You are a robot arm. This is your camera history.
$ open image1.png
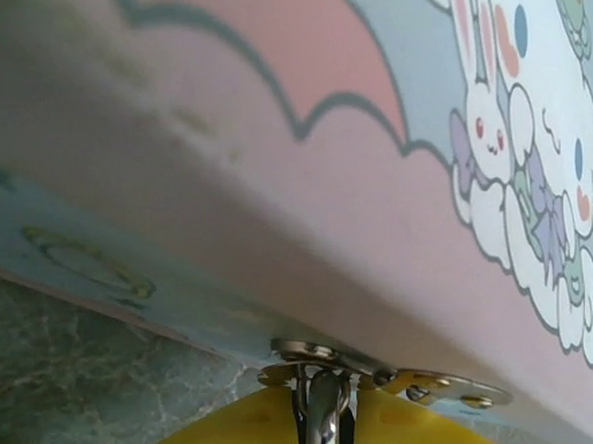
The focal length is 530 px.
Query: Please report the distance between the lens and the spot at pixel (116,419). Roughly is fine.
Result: around 106 mm
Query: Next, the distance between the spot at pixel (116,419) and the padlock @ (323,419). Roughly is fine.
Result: around 53 mm
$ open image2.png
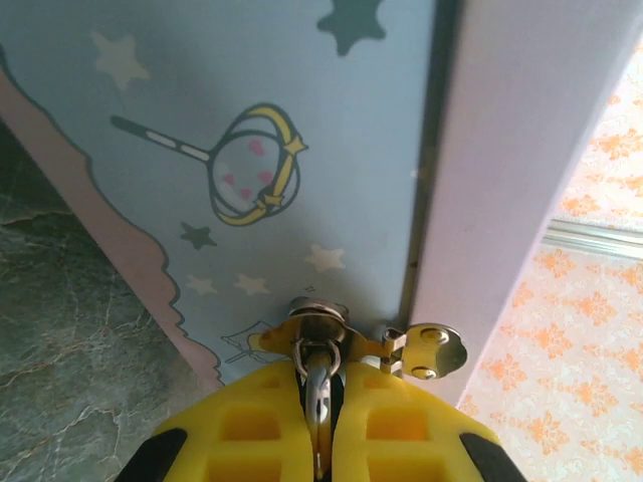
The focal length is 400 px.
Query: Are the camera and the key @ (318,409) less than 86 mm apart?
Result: yes
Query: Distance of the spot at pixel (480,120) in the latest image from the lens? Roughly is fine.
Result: around 43 mm
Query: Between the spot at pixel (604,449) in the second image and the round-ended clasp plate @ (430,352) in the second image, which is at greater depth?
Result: the spot at pixel (604,449) in the second image
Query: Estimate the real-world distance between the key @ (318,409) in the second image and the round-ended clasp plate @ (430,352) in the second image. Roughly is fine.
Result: around 26 mm
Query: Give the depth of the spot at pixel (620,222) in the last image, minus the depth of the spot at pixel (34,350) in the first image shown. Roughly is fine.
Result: 563 mm
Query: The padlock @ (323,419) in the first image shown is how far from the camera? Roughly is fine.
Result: around 73 mm
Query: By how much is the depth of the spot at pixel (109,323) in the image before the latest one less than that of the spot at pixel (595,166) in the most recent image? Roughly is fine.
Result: 467 mm
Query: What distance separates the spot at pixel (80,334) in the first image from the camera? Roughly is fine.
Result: around 102 mm
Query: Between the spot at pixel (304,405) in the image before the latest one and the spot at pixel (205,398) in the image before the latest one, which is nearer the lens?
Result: the spot at pixel (304,405) in the image before the latest one
